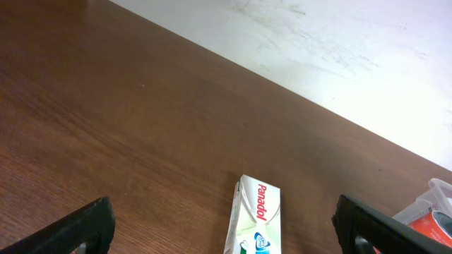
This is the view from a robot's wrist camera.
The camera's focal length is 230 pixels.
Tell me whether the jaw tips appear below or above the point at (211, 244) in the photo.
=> Above
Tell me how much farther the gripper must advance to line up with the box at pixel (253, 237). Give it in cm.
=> 8.2 cm
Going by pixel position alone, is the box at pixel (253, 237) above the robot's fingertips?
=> No
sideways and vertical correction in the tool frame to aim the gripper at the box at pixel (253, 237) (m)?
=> Right by 0.026 m, down by 0.122 m
